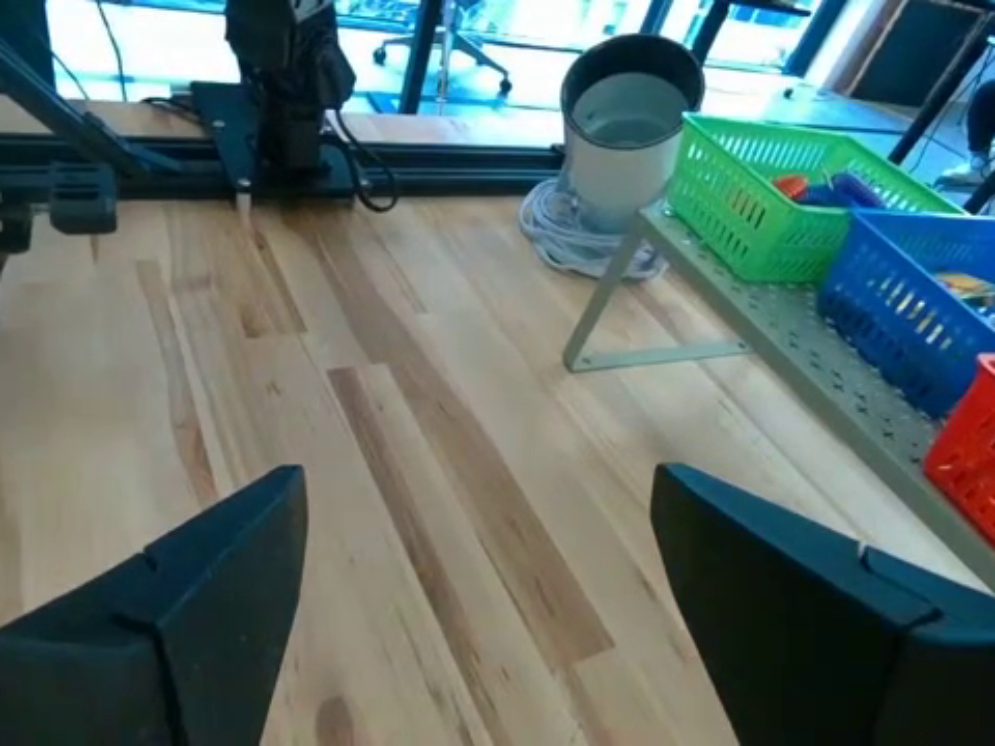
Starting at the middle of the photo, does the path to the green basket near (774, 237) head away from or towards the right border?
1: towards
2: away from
1

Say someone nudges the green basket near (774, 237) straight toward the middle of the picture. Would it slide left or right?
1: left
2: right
1

